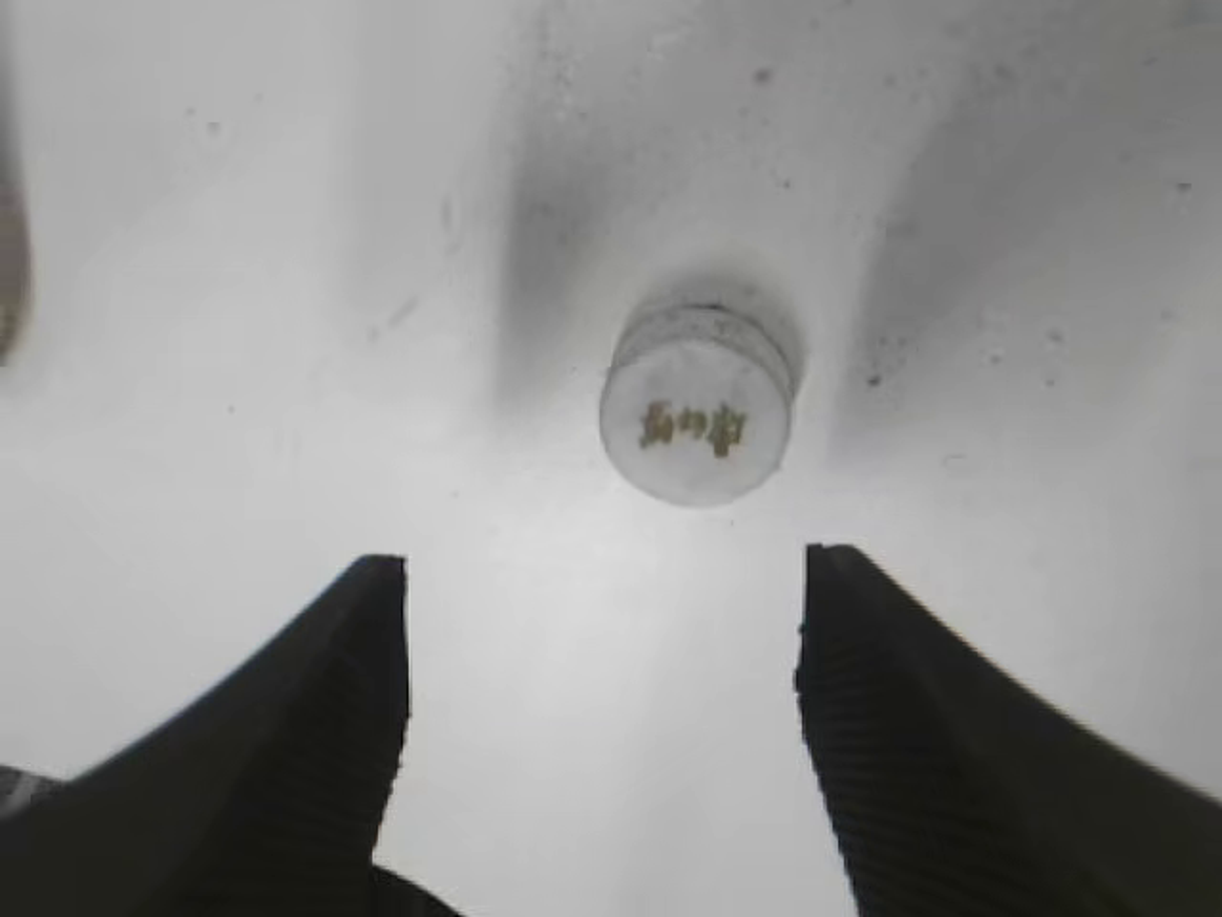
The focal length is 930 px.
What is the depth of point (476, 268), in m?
0.14
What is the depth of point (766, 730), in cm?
17.2
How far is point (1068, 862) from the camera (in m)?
0.06
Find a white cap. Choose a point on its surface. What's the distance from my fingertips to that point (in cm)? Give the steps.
Where the fingertips would meet: pixel (606, 620), depth ≈ 12.1 cm
White cap: pixel (697, 400), depth ≈ 13.3 cm
Ahead = object depth - fingertip depth = 13.3 - 12.1 = 1.2 cm
Right of the fingertips ≈ 1.3 cm
Down from the fingertips ≈ -2.9 cm
Total distance = √(ahead² + right² + down²) = √(1.2² + 1.3² + (-2.9)²) = 3.4 cm
